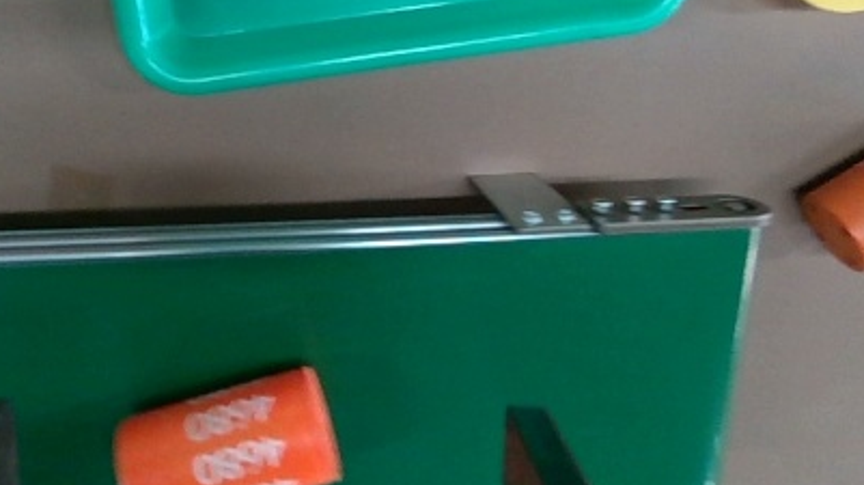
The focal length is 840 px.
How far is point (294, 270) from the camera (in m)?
0.342
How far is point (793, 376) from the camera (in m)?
0.462
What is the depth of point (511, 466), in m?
0.141
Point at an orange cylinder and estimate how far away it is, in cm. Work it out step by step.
Pixel: (227, 449)
Opposite edges: (116, 482), (332, 421)
Span in the image = √((332 − 116)² + (482 − 421)²) = 224 px
Actual span ≈ 8.9 cm
Distance from the camera = focal length × actual span ÷ span in the image = 840 × 8.9 ÷ 224 = 33.4 cm
